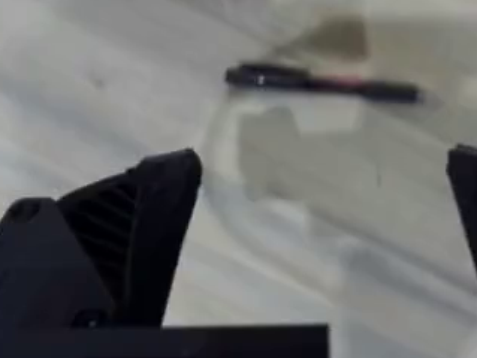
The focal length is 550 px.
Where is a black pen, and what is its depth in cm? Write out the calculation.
Location: (259, 75)
Endpoints: (226, 73), (421, 91)
Apparent size = √((421 − 226)² + (91 − 73)²) = 196 px
Physical size ≈ 12.8 cm
Depth = focal length × physical size / apparent size = 550 × 12.8 / 196 = 35.9 cm
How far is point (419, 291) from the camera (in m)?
0.393
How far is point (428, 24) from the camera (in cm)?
36.2
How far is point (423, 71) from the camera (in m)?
0.367
